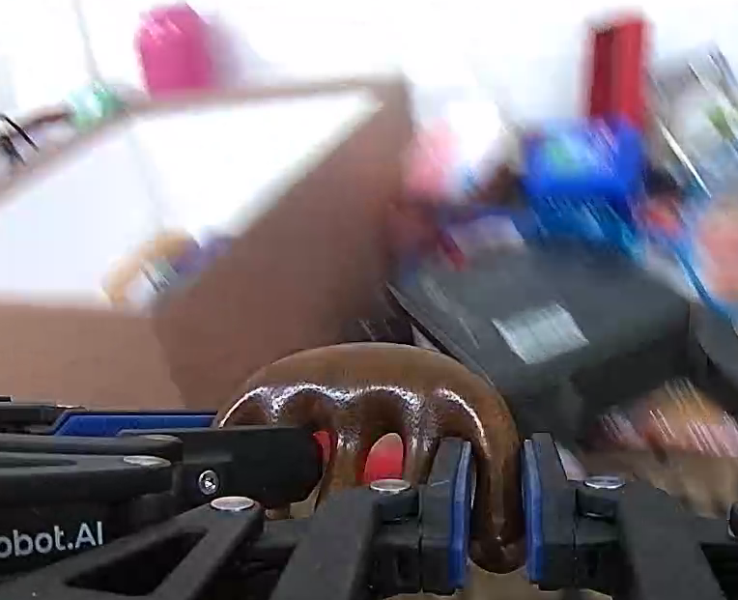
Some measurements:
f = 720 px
Camera distance of point column 597, row 368?
10.5 inches
How far off is point column 677, row 528 from whoever took this picture?
3.2 inches
Depth of point column 9, row 50 from the viewer?
27.6 inches
Okay, point column 26, row 309 versus point column 309, row 195: which one's closer to the camera?
point column 26, row 309
So how far away from us is point column 629, row 72 in this picture?
15.5 inches
Could you estimate how far point column 470, row 116 is from the camera?
15.9 inches
